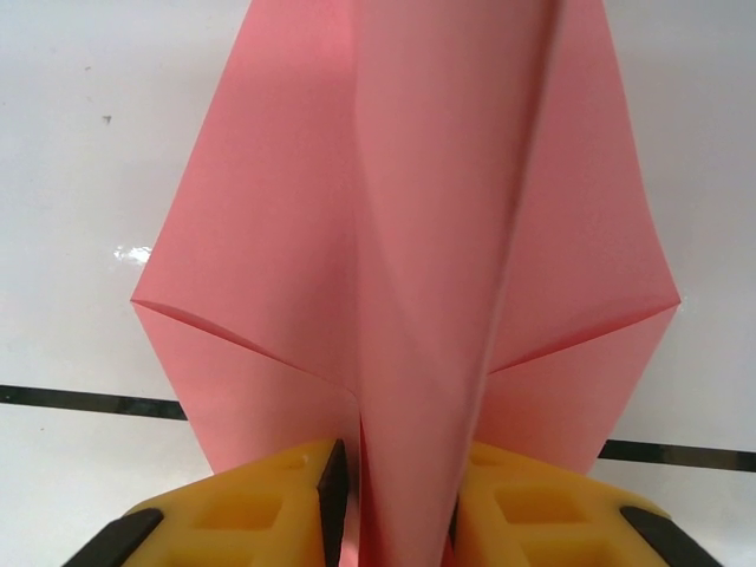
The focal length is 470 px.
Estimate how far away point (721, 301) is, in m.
0.085
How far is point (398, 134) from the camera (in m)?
0.080
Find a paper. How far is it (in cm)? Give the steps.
Pixel: (408, 251)
Edge pixels: (139, 283), (672, 283)
Size in pixels = 672 - 139 = 533 px
Physical size ≈ 9.9 cm
Distance from the camera = focal length · physical size / size in pixels = 470 · 9.9 / 533 = 8.7 cm
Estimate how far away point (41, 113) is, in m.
0.089
